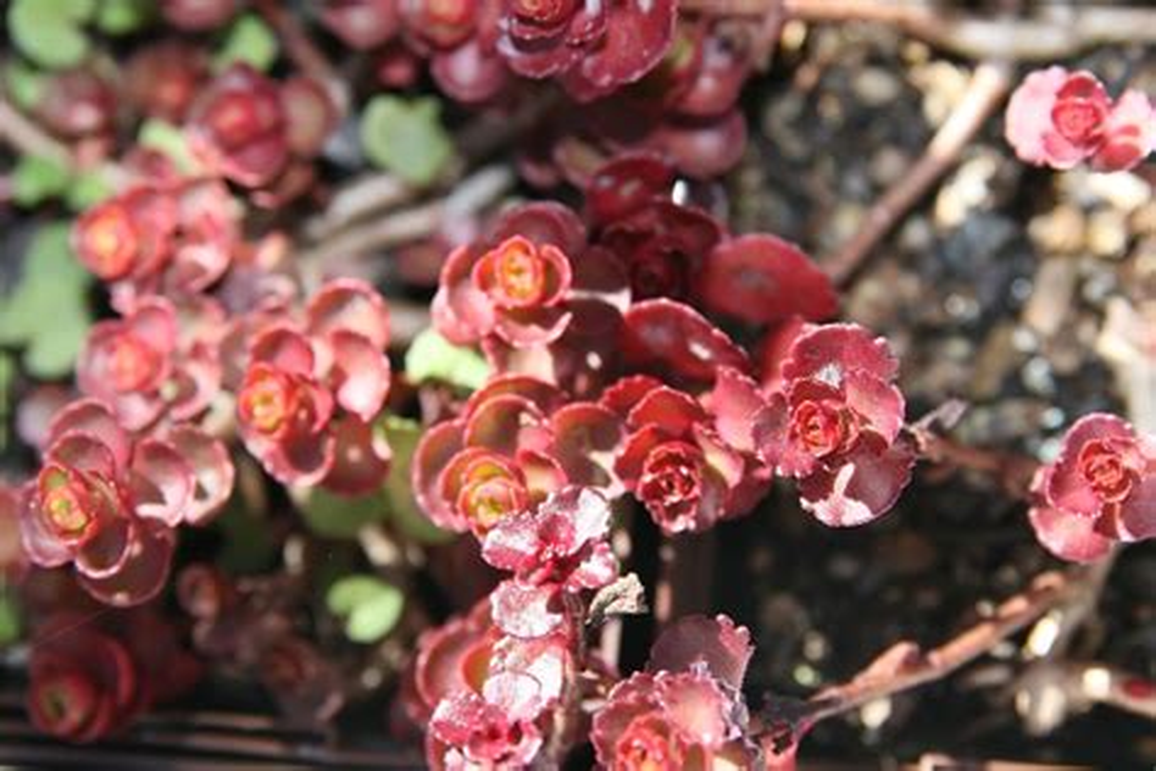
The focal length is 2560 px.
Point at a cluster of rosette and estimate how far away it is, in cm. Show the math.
Position in the image: (654, 367)
Edge pixels: (440, 328), (903, 411)
Span in pixels = sqrt((903 - 440)^2 + (411 - 328)^2) = 470 px
Physical span: about 5.4 cm
Distance from the camera = focal length * physical span / span in pixels = 2560 * 5.4 / 470 = 29.4 cm
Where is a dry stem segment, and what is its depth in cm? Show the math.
Position in the image: (925, 169)
Edge pixels: (832, 279), (1008, 67)
Span in pixels = sqrt((1008 - 832)^2 + (279 - 67)^2) = 276 px
Physical span: about 3.7 cm
Distance from the camera = focal length * physical span / span in pixels = 2560 * 3.7 / 276 = 34.3 cm
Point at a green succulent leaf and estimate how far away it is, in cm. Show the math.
Position in the image: (403, 486)
Edge pixels: (391, 415), (420, 542)
Span in pixels = sqrt((420 - 391)^2 + (542 - 415)^2) = 130 px
Physical span: about 1.7 cm
Distance from the camera = focal length * physical span / span in pixels = 2560 * 1.7 / 130 = 33.5 cm
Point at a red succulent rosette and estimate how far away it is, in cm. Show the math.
Position in the image: (320, 391)
Edge pixels: (306, 484), (340, 279)
Span in pixels = sqrt((340 - 306)^2 + (484 - 279)^2) = 208 px
Physical span: about 2.5 cm
Distance from the camera = focal length * physical span / span in pixels = 2560 * 2.5 / 208 = 30.8 cm
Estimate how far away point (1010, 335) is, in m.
0.34
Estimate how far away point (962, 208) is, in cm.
34.6
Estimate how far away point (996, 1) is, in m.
0.34
